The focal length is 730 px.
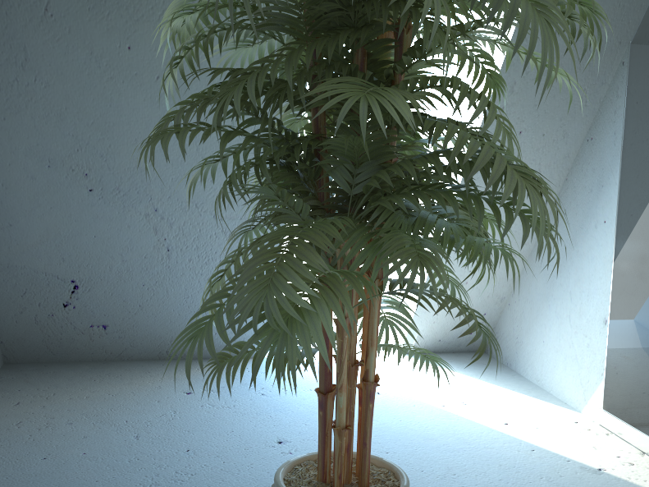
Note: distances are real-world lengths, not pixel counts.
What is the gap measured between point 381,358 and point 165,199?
135cm

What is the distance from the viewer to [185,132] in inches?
50.8

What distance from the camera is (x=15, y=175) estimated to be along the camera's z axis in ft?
8.23

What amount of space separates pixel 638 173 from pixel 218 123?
1649 mm

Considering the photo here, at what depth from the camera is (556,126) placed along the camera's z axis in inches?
106

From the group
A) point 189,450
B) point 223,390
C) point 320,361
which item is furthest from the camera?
point 223,390

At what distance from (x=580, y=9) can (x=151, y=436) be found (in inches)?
71.6

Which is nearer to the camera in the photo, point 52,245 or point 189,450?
point 189,450

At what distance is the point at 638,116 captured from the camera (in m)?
2.43

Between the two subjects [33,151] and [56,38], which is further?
[33,151]

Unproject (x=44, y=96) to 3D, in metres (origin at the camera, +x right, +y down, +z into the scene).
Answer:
(-0.88, -0.46, 2.31)

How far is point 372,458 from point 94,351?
6.24 ft

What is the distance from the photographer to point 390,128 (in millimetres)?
1351

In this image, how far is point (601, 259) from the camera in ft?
8.68

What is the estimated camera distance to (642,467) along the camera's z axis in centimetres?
227

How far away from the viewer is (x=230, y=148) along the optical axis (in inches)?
59.7

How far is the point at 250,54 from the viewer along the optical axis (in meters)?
1.72

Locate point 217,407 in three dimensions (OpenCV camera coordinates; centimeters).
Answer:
(-39, 60, 270)

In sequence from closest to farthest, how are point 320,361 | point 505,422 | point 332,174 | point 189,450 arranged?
1. point 332,174
2. point 320,361
3. point 189,450
4. point 505,422

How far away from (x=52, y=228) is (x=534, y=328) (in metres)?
2.00

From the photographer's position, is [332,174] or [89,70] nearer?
[332,174]

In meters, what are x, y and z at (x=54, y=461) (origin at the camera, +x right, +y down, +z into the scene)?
(-0.80, 0.65, 2.20)

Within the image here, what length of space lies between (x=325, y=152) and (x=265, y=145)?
12 centimetres
